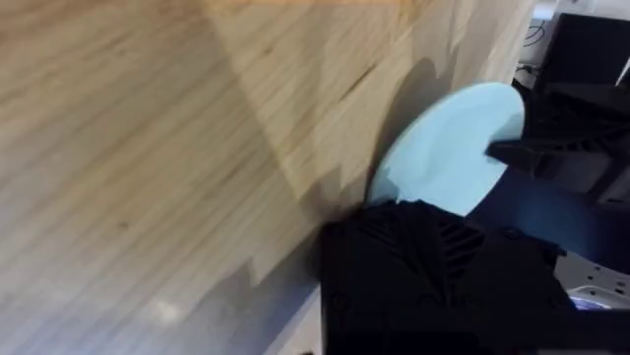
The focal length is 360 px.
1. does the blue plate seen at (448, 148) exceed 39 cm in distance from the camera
no
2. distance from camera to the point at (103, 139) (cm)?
About 6.1 cm from the camera.
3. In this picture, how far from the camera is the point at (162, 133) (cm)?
The camera is 7.0 cm from the point at (162, 133).
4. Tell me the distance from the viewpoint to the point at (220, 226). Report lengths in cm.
It's 9.5 cm away.
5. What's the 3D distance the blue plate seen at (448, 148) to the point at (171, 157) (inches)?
Close to 6.2 in.
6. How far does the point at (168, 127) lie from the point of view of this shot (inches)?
The camera is 2.8 in from the point at (168, 127).
